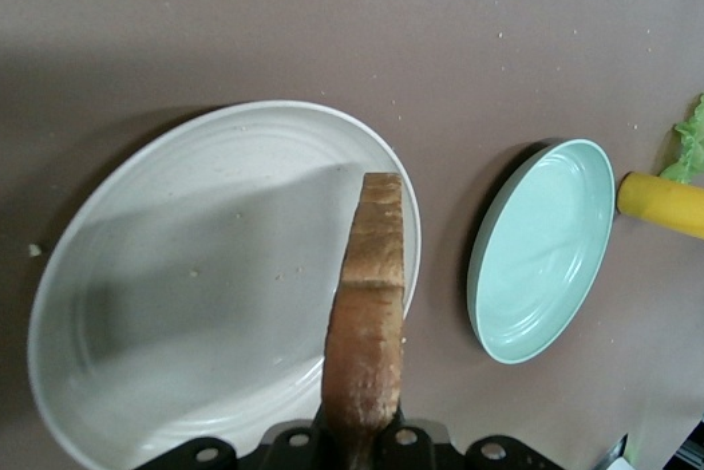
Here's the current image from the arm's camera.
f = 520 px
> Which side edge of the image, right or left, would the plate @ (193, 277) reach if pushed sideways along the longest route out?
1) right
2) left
1)
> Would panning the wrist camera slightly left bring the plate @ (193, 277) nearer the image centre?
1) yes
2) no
1)
